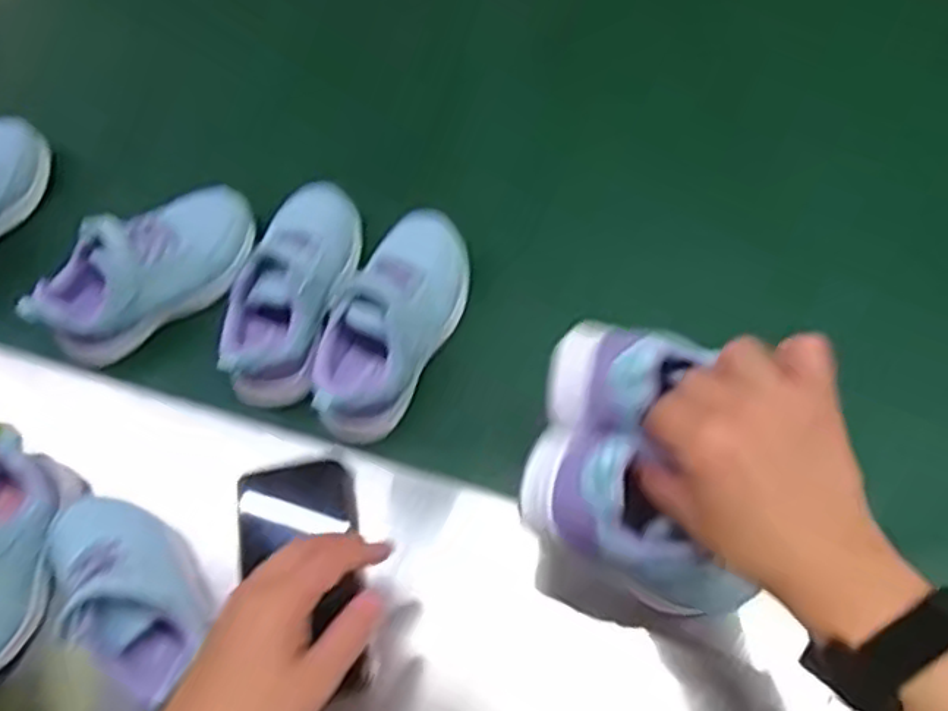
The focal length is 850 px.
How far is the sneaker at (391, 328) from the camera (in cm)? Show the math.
Edge pixels: (450, 221), (326, 428)
Actual size parallel to the image plane ≈ 17.2 cm
Size in pixels = sqrt((450 - 326)^2 + (428 - 221)^2) = 241 px
Distance = focal length * actual size / size in pixels = 850 * 17.2 / 241 = 60.7 cm
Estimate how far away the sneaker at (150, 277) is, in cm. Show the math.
Edge pixels: (29, 322), (241, 193)
Actual size parallel to the image plane ≈ 18.6 cm
Size in pixels = sqrt((241 - 29)^2 + (322 - 193)^2) = 248 px
Distance = focal length * actual size / size in pixels = 850 * 18.6 / 248 = 63.8 cm
